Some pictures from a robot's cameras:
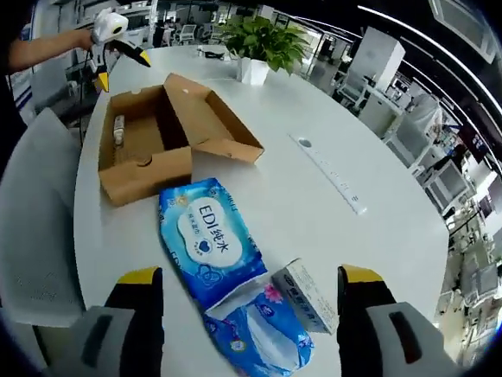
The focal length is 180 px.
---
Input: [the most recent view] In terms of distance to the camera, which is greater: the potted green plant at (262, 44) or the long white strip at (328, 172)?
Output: potted green plant
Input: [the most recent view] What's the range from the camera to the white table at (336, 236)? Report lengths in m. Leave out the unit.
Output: 0.330
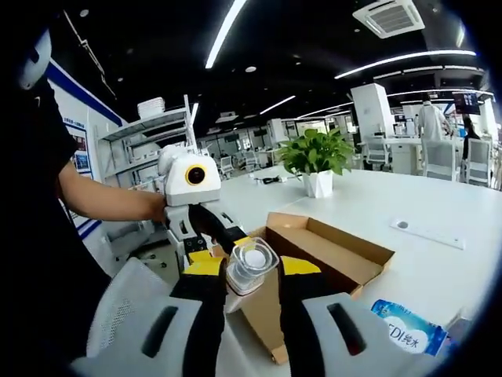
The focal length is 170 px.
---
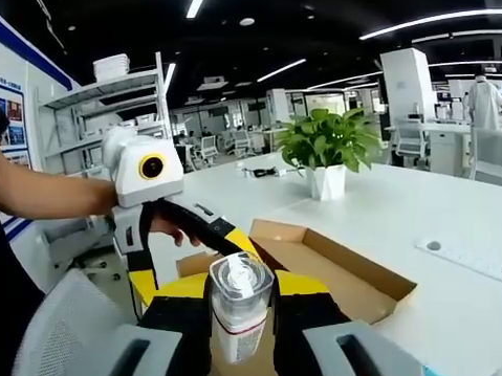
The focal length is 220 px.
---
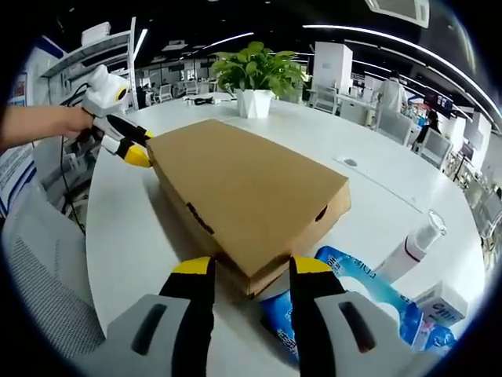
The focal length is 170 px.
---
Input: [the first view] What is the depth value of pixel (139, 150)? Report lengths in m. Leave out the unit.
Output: 0.350
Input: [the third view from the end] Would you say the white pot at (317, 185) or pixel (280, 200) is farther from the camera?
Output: pixel (280, 200)
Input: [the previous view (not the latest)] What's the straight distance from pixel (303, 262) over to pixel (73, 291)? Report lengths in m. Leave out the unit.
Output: 0.393
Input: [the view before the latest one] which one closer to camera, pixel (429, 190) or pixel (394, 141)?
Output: pixel (429, 190)
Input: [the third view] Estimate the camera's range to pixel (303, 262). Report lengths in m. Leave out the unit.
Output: 0.380
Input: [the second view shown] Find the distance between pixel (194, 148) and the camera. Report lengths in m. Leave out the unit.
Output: 2.155
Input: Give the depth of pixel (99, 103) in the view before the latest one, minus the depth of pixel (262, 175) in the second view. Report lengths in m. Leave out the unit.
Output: 1.495
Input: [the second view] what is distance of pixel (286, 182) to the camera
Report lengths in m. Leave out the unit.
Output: 1.178
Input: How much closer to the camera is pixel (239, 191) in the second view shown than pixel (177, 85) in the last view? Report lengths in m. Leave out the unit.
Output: 3.842
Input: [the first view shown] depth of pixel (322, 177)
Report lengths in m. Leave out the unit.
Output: 0.430
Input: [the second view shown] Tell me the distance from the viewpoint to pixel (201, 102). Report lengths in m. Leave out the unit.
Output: 4.173
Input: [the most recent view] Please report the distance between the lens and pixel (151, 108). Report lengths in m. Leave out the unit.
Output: 1.119
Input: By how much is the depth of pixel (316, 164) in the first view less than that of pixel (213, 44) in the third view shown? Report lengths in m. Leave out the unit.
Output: 3.019
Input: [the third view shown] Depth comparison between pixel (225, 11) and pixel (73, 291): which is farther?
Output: pixel (225, 11)
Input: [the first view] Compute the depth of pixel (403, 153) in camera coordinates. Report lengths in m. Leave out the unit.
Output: 1.367
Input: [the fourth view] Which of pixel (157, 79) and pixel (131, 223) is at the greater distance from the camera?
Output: pixel (157, 79)
